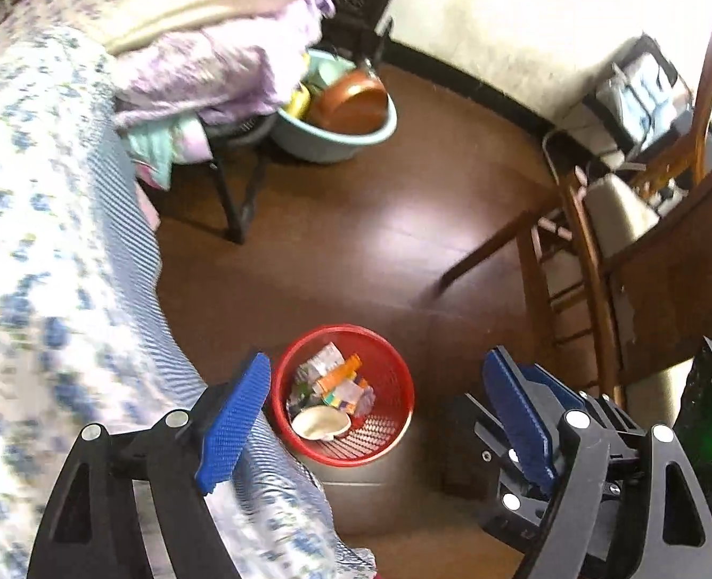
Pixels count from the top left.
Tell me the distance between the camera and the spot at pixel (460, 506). 61.6cm.
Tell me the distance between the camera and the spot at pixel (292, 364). 47.7cm.
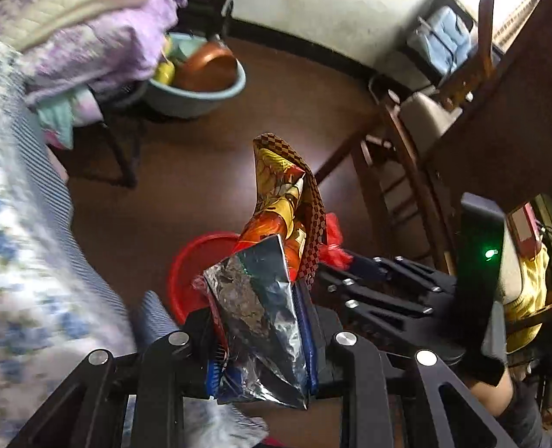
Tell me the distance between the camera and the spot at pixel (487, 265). 10.8cm.
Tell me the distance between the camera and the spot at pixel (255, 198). 79.0cm.
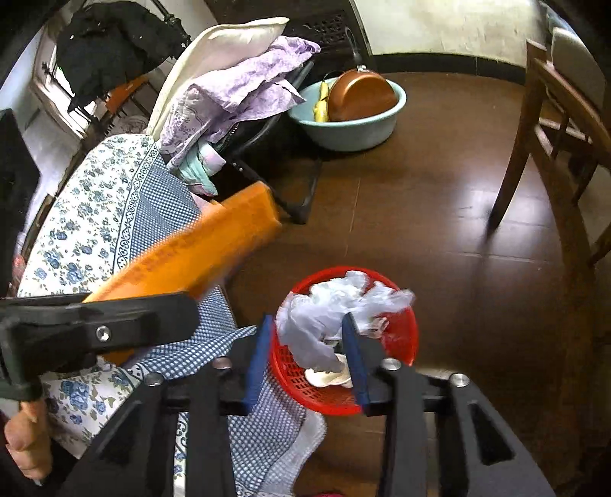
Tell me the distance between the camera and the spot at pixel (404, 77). 84.6cm.
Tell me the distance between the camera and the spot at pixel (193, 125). 35.5cm.
